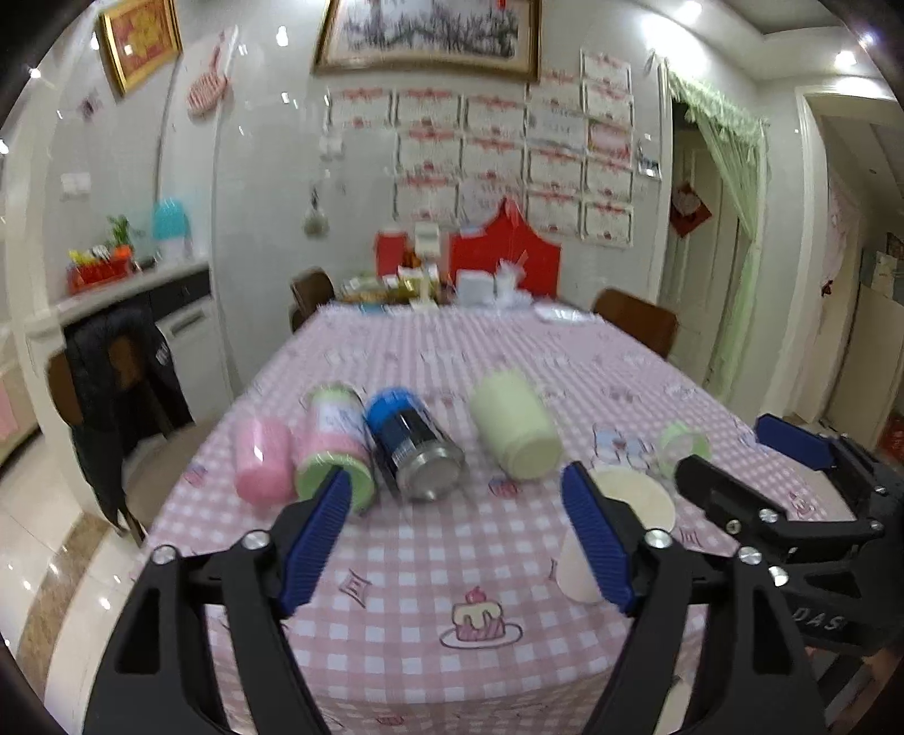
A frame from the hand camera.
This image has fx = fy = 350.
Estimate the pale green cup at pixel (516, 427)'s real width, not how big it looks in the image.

About 71 millimeters

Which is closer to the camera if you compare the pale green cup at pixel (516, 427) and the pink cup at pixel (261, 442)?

The pink cup

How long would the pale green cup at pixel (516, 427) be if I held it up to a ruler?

About 124 millimeters

